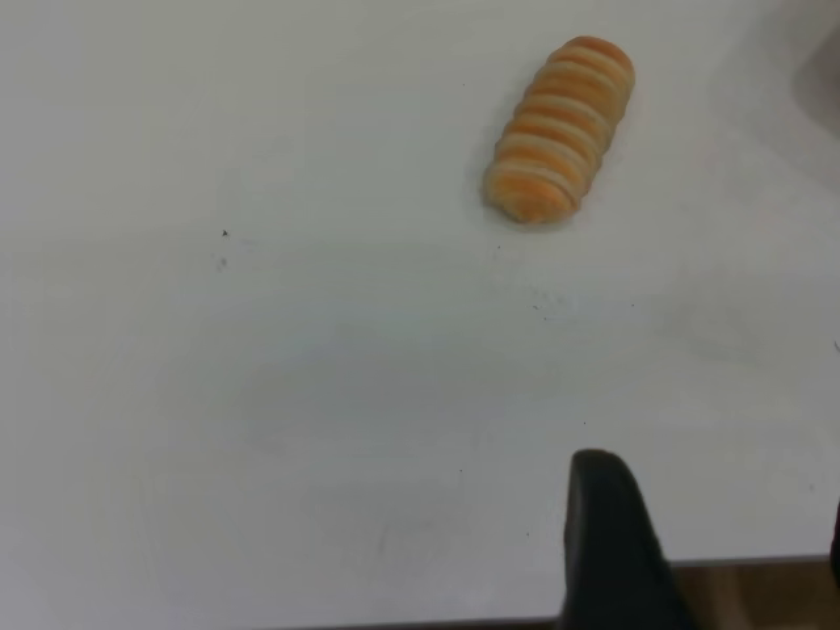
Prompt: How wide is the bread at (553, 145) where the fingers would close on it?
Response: about 0.062 metres

